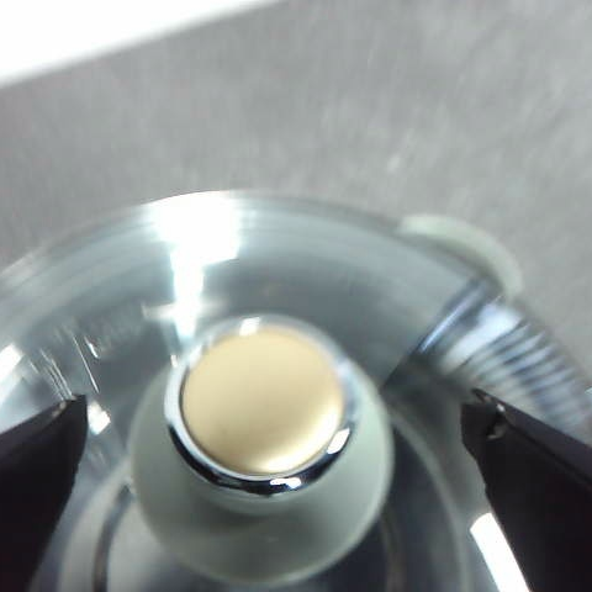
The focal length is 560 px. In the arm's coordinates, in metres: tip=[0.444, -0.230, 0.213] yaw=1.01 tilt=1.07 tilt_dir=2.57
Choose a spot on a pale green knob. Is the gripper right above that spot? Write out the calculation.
Pale green knob: at (259, 445)
Going straight down, the gripper lands at: (277, 416)
Error right in the picture: about -0.005 m
Error up in the picture: about -0.008 m
Picture right, in the arm's axes = (cos(yaw), sin(yaw)) = (cos(1.01), sin(1.01)) = (0.532, 0.847)
Picture up, in the arm's axes = (-sin(yaw), cos(yaw)) = (-0.847, 0.532)
Move = error right * picture right + error up * picture up = -0.005 * (0.532, 0.847) + (-0.008) * (-0.847, 0.532) = (0.004, -0.008) m
Goal = tip + move = (0.444, -0.230) + (0.004, -0.008) = (0.448, -0.238) m
Length of the move = sqrt(0.004^2 + (-0.008)^2) = 0.009 m
Lined up (within 0.02 m)? 0.009 < 0.02, so yes
